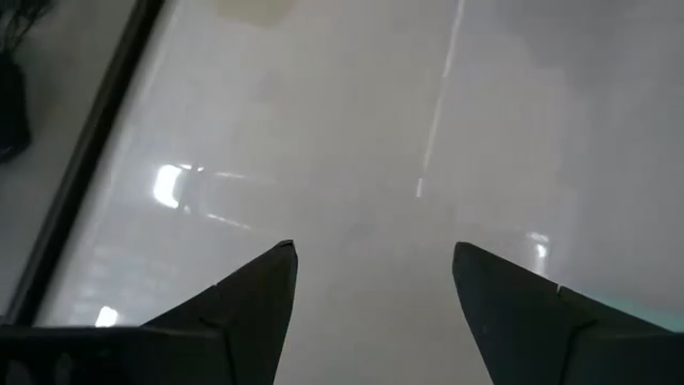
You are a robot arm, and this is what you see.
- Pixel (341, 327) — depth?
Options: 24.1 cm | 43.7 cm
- 24.1 cm
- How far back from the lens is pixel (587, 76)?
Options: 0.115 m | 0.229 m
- 0.229 m
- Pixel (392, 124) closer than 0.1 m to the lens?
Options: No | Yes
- No
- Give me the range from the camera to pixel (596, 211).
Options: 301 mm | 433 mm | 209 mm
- 209 mm
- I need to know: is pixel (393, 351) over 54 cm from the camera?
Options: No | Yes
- No
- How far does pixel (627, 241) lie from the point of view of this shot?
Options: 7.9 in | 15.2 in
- 7.9 in
